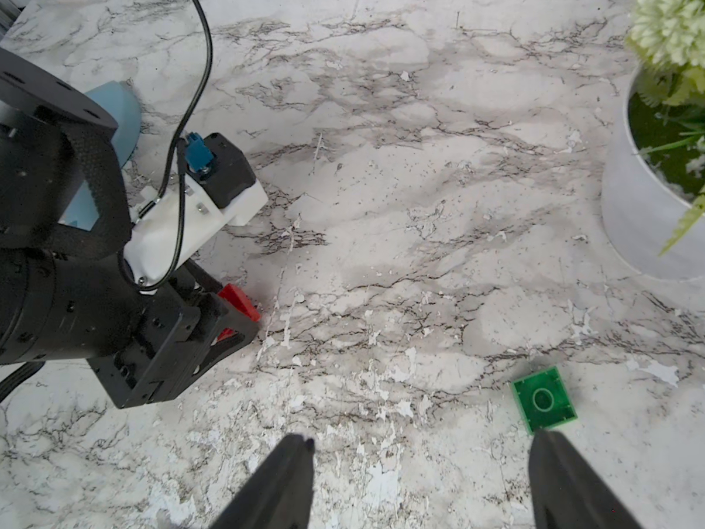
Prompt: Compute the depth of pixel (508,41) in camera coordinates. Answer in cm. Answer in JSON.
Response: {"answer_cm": 37.3}

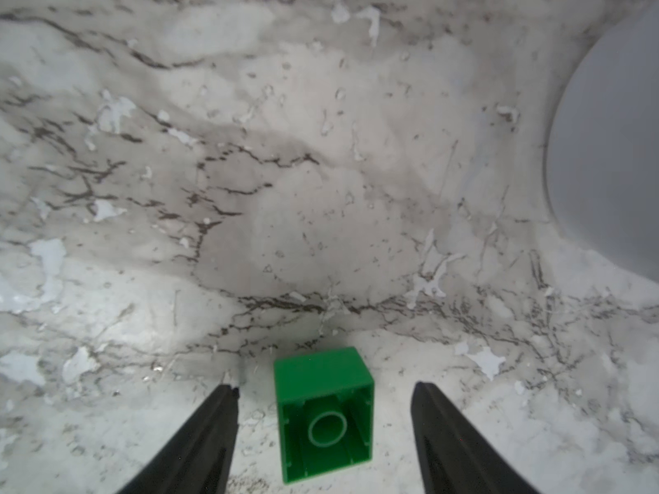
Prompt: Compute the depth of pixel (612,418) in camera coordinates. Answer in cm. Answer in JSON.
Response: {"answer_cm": 18.3}

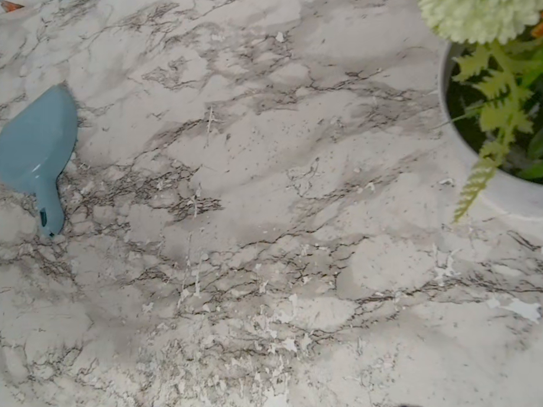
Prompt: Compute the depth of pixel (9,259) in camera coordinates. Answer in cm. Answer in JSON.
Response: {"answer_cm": 52.4}

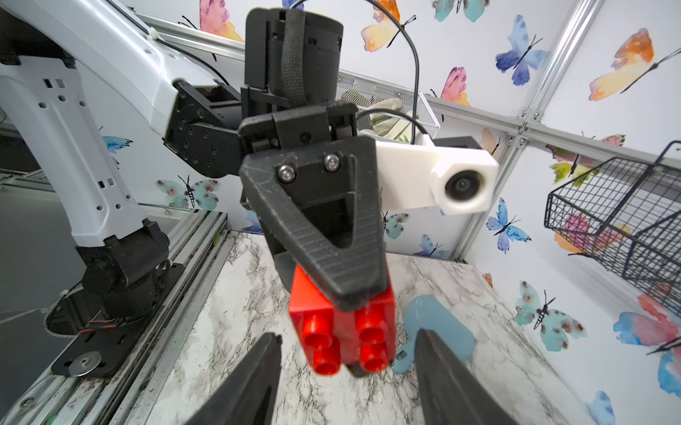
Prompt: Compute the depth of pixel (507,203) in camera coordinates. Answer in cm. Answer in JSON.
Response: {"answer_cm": 65.0}

